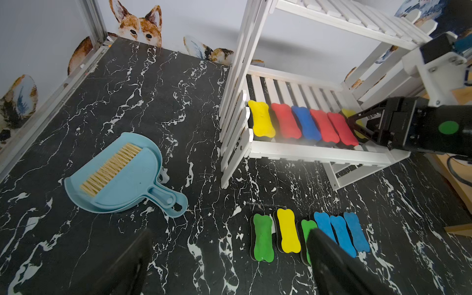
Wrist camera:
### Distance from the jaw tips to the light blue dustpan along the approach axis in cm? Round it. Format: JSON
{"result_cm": 16}

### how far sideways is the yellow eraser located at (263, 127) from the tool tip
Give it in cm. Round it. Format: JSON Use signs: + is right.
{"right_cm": 5}

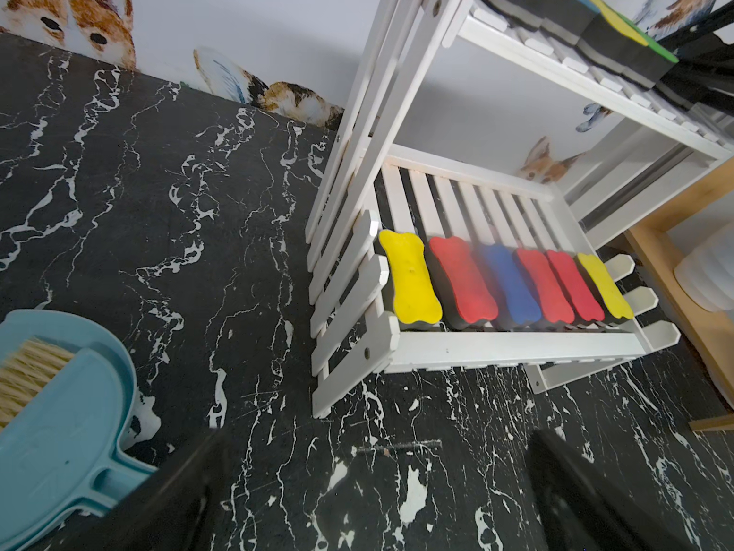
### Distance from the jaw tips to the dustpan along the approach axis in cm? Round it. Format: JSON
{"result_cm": 6}

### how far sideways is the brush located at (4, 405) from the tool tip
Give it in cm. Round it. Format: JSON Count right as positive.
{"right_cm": -25}

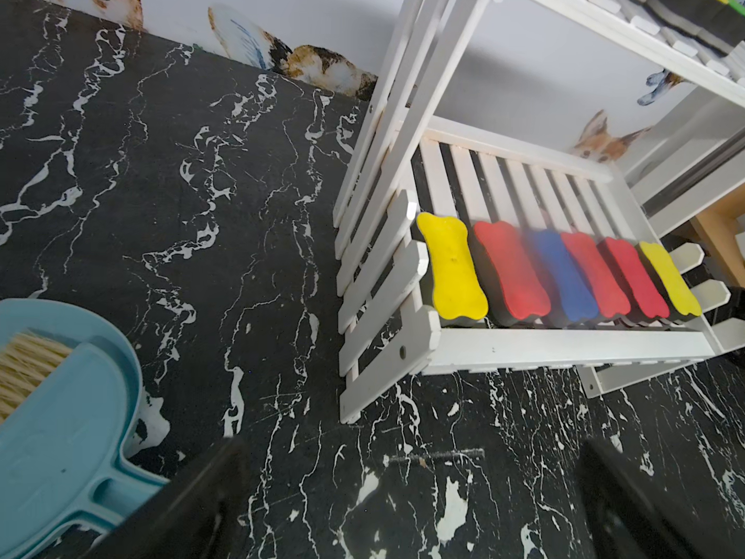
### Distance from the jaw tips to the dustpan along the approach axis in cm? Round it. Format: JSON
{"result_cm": 6}

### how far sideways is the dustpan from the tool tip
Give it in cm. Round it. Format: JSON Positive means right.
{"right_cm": -20}

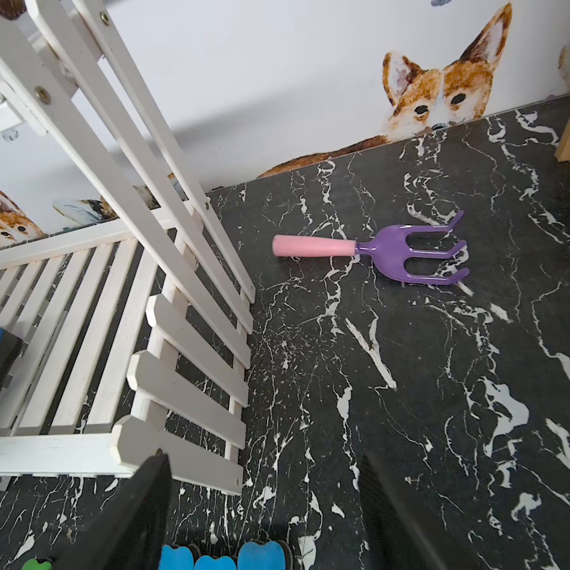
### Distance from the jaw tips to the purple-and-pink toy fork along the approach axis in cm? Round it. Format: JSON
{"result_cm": 27}

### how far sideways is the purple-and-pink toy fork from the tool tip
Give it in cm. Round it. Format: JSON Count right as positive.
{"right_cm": 13}

